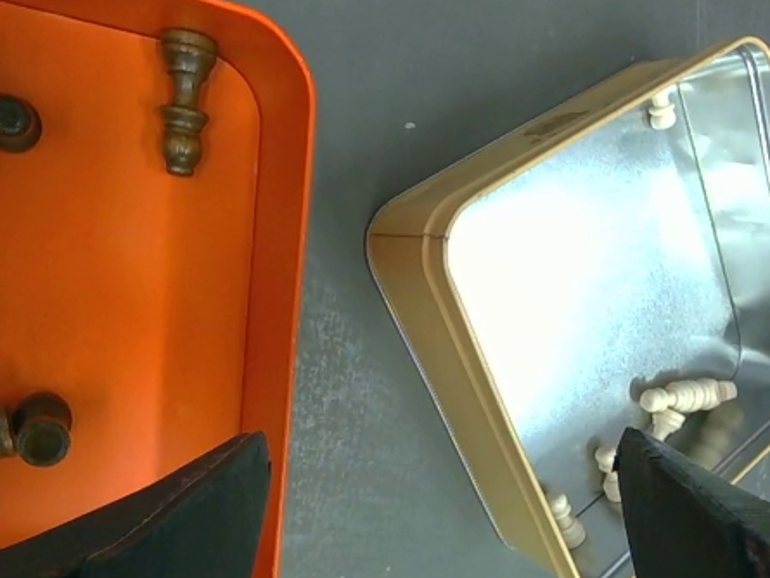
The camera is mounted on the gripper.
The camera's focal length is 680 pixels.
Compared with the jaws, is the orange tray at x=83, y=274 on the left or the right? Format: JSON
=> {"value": "left"}
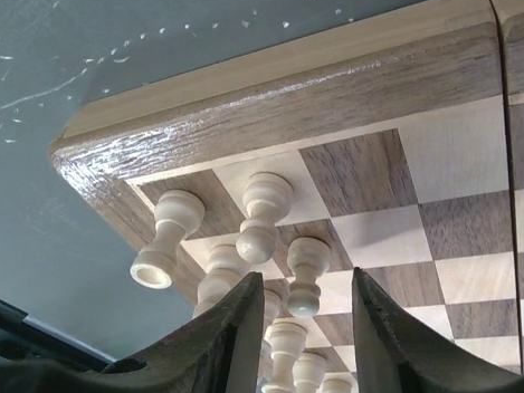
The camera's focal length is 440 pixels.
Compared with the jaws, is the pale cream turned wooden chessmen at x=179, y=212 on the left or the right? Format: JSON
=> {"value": "left"}
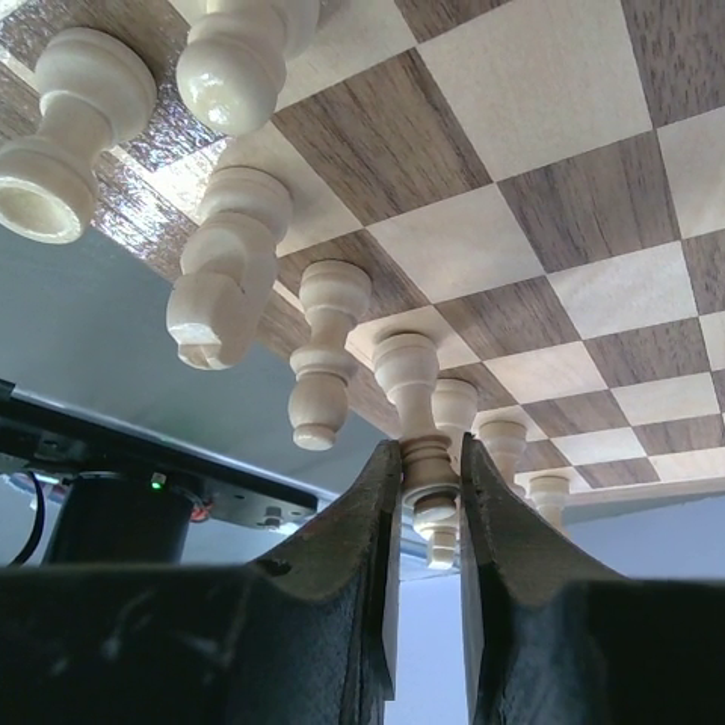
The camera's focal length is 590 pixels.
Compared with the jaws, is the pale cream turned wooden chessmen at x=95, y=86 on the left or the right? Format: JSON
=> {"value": "left"}
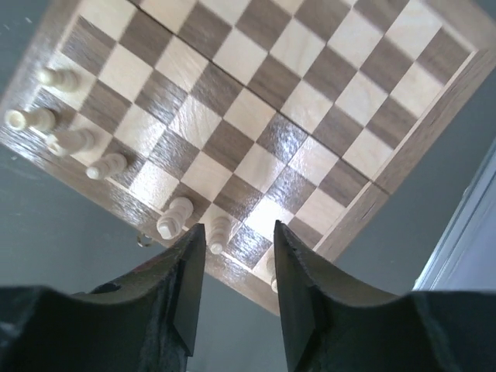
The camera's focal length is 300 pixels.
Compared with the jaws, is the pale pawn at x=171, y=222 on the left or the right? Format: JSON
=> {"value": "left"}
